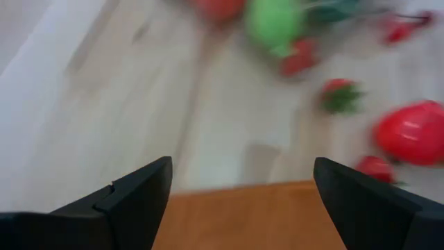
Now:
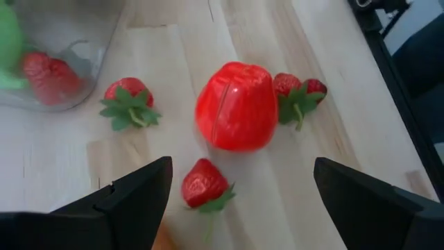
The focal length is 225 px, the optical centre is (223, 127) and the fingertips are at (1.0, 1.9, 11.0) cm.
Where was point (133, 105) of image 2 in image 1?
[346, 96]
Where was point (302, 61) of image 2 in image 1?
out of view
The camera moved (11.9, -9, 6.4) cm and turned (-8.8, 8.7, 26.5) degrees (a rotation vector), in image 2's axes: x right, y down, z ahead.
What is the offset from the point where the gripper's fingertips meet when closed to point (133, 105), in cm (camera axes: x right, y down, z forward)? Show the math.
In image 1: (346, 96)
Lens distortion: small
Without the rotation = (346, 96) rotated by (8.8, -8.7, -26.5) degrees = (277, 20)
Disparity in x = 277 - 133 = 144 px
Pixels from centre = 277 - 223 = 54 px
Depth = (focal length × move right - pixels from centre × move ahead) / disparity = (225 × 11.9 - 54 × 6.4) / 144 = (2677.5 - 345.6) / 144 = 2331.9 / 144 = 16.2 cm
Right of the camera = (x - centre x) × depth / focal length = (133 - 223) × 16.2 / 225 = -6.5 cm
Down from the camera = (y - centre y) × depth / focal length = (105 - 127) × 16.2 / 225 = -1.6 cm
From the fingertips = (right, down, depth) - fingertips = (-6.5, -1.6, 16.2) - (1.0, 1.9, 11.0) = (-7.5, -3.5, 5.2) cm
Would closing now pinch that exact spot? no
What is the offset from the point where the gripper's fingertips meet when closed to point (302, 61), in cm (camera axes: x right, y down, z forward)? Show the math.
In image 1: out of view, so can't triangulate
Estimated depth ≈ 21.3 cm
Right of the camera = (x - centre x) × depth / focal length = (302 - 223) × 21.3 / 225 = 7.5 cm
Down from the camera = (y - centre y) × depth / focal length = (61 - 127) × 21.3 / 225 = -6.2 cm
From the fingertips = (right, down, depth) - fingertips = (7.5, -6.2, 21.3) - (1.0, 1.9, 11.0) = (6.5, -8.1, 10.3) cm
Would closing now pinch that exact spot? no
